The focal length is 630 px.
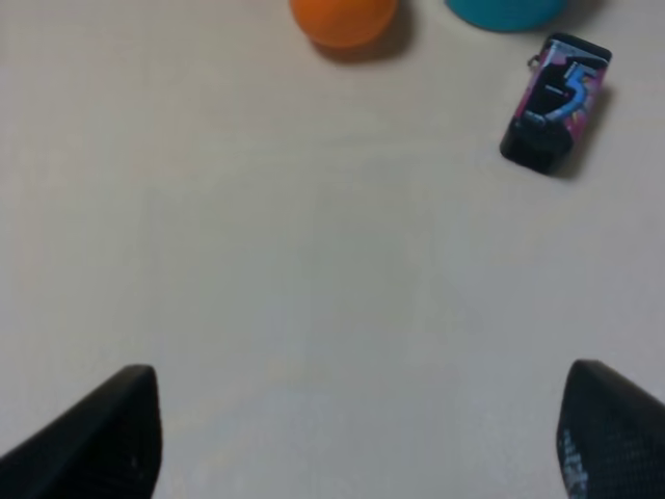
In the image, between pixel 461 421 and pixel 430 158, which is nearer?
pixel 461 421

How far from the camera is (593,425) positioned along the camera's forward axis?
108 mm

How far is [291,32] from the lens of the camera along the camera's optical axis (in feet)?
1.52

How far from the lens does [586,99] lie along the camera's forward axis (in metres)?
0.40

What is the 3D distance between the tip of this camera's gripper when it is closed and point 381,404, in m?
0.28

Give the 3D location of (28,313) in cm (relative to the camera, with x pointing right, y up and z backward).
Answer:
(-20.1, -3.9, -41.4)

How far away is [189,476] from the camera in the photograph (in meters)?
0.38

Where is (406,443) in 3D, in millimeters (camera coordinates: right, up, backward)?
(42, -115, -383)

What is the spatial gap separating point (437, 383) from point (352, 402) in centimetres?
5.4

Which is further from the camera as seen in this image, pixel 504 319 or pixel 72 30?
pixel 72 30

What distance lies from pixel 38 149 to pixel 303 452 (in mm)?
278

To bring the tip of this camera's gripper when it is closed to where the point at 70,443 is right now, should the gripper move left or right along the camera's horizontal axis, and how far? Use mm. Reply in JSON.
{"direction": "left", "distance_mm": 42}

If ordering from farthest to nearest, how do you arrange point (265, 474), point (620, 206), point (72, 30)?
point (72, 30), point (620, 206), point (265, 474)

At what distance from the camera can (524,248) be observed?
414mm

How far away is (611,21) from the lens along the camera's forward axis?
0.46 m

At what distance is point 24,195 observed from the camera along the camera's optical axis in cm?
43.7

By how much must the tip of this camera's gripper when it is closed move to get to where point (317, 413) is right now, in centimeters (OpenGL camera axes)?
(-1.6, -6.8, -26.6)

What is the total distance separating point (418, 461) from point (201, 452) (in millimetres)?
132

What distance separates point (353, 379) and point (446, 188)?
0.14 meters

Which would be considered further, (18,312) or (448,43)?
(448,43)

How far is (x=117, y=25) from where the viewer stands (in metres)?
0.47

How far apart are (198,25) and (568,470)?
43.3 centimetres

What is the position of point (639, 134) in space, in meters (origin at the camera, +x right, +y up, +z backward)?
(0.205, 0.081, -0.434)

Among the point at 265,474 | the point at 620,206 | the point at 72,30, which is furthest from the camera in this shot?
the point at 72,30

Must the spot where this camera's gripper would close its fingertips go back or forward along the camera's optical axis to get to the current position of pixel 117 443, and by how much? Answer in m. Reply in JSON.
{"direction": "back", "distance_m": 0.020}

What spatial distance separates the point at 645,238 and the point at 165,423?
0.33 metres

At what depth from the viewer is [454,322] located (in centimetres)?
40.3
